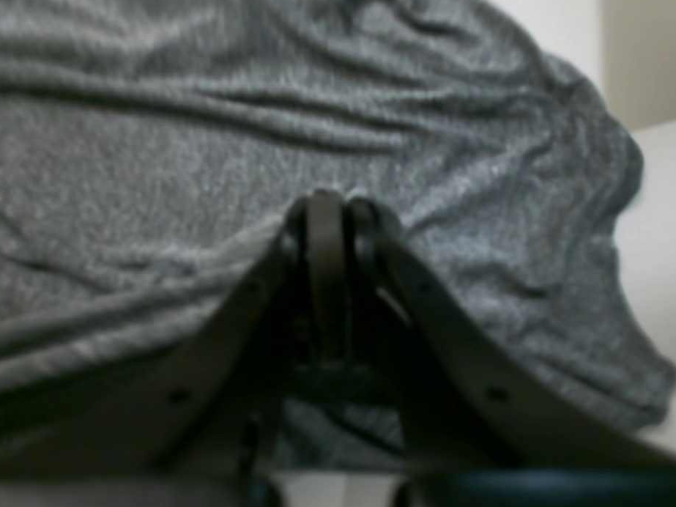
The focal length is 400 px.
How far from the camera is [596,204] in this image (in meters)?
0.243

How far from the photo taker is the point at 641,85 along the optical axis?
26.3 centimetres

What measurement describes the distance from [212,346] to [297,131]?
0.641ft

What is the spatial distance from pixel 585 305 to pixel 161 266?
0.243m

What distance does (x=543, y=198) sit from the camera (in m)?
0.243

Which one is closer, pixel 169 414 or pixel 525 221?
pixel 169 414

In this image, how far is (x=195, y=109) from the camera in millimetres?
241

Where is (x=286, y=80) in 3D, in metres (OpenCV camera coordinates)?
(-0.032, -0.108, 0.251)

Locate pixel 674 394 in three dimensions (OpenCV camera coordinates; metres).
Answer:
(0.189, 0.080, 0.221)

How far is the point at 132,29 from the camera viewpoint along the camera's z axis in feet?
0.831

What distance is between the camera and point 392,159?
0.244 metres

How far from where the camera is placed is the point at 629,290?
9.16 inches

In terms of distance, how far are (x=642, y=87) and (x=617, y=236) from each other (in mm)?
108

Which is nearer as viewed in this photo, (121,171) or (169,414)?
(169,414)

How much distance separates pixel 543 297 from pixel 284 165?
16.9 centimetres

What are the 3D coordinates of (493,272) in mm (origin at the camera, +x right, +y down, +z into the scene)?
(90, 11, 231)

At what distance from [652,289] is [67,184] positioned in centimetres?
34.9

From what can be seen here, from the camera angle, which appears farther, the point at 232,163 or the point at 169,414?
the point at 232,163

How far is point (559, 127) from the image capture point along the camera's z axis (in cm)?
25.3

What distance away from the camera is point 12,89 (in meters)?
0.245
